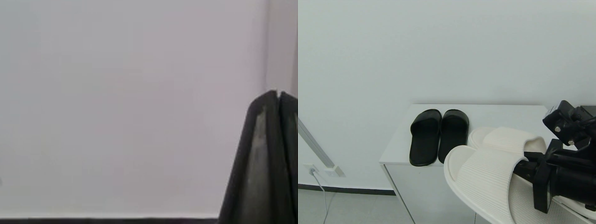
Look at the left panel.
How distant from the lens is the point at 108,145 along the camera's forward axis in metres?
0.774

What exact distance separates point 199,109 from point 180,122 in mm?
42

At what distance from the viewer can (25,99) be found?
729 millimetres

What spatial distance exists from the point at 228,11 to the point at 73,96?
289mm

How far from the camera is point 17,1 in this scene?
61.5cm

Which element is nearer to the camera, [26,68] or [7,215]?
[26,68]

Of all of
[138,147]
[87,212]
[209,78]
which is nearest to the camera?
[209,78]

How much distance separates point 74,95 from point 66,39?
0.102m

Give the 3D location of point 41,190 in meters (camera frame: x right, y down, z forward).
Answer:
(-0.204, 0.155, 0.886)

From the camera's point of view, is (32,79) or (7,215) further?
(7,215)

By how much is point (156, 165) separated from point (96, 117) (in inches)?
5.82

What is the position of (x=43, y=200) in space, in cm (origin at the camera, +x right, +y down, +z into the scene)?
(-20.5, 18.0, 90.8)

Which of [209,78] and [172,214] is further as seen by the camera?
[172,214]

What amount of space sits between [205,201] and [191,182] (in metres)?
0.068

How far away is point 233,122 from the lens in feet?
2.262

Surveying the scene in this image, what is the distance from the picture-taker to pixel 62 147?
0.796 meters

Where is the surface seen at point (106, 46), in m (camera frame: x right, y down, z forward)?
(-0.057, -0.094, 0.638)

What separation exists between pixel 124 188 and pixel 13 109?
25.1cm

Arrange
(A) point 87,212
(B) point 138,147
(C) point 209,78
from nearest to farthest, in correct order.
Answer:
(C) point 209,78, (B) point 138,147, (A) point 87,212

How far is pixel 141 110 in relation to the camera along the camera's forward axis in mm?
708

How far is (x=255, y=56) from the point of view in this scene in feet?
1.967

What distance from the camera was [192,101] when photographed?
26.69 inches

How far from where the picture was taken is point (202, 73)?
0.638 metres
